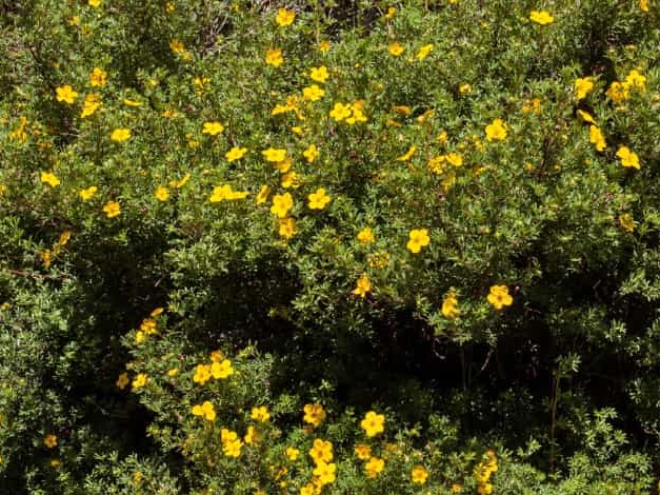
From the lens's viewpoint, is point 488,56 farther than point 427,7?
No

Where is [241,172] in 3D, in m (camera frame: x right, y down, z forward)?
(-0.25, -0.22, 3.00)

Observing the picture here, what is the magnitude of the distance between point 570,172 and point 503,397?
0.70 metres

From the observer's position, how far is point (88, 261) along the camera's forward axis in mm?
3215

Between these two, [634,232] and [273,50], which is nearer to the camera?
[634,232]

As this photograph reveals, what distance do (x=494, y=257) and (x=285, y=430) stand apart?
848 millimetres

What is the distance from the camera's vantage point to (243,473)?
2.69 m

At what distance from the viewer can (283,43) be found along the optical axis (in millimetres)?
3513

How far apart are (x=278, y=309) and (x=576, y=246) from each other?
0.84 metres

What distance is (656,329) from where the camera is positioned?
9.22 ft

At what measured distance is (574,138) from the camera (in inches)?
105

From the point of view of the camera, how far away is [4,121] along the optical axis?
3.55m

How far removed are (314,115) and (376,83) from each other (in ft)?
0.84

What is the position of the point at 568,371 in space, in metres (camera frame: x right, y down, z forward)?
(0.65, 0.34, 2.83)

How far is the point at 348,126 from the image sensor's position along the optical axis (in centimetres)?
292

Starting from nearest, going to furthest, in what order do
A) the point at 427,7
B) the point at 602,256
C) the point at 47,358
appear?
the point at 602,256
the point at 47,358
the point at 427,7

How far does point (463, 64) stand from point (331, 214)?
715 mm

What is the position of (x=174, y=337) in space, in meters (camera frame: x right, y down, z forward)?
(-0.45, 0.26, 3.04)

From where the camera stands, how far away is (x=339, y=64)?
321 centimetres

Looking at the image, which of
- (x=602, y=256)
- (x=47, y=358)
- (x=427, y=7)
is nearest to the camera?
(x=602, y=256)

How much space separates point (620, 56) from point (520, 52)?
0.31m

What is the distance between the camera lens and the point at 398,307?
8.78 feet

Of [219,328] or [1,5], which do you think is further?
[1,5]
